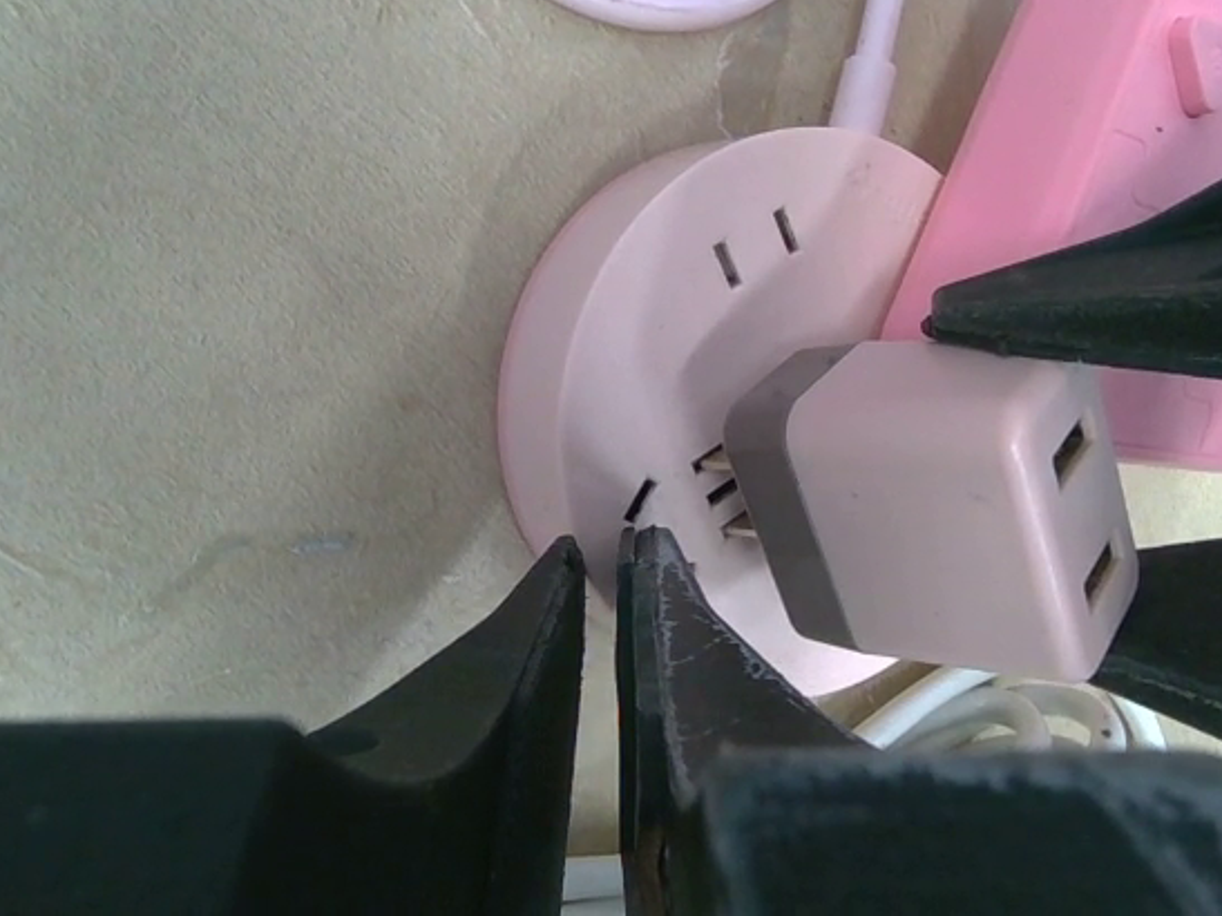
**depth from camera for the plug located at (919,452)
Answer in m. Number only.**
0.112

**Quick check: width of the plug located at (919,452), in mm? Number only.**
52

